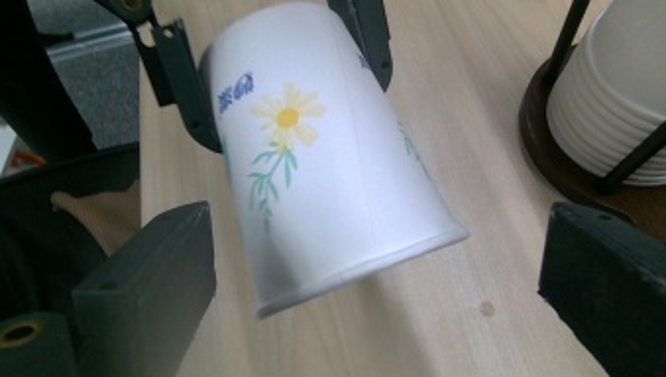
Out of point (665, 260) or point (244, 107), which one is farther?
point (244, 107)

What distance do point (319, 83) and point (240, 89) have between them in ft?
0.07

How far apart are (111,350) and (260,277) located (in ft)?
0.15

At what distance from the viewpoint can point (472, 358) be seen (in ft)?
0.57

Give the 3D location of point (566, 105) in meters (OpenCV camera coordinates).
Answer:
(0.104, -0.037, 0.189)

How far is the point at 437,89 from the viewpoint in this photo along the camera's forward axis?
0.24m

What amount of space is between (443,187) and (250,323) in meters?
0.11

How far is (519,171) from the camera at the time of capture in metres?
0.21

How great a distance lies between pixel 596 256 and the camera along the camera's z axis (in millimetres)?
78

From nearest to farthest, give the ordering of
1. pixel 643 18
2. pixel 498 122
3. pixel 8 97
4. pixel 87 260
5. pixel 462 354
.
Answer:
pixel 643 18 < pixel 462 354 < pixel 498 122 < pixel 87 260 < pixel 8 97

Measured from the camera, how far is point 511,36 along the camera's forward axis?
250 millimetres

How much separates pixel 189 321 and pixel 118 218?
0.27m

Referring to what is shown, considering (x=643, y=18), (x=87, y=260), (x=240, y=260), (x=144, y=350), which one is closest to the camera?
(x=144, y=350)

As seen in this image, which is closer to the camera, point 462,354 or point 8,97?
point 462,354

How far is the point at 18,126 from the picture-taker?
41.8 cm

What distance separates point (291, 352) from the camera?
18.0 cm

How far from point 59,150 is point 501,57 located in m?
0.43

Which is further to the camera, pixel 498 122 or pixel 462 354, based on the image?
pixel 498 122

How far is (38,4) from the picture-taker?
135.8 cm

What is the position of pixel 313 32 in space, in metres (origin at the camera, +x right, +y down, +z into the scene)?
(-0.006, -0.045, 0.124)

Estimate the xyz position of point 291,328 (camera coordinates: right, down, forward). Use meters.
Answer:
(-0.018, 0.061, 0.185)

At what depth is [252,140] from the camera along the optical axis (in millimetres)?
112
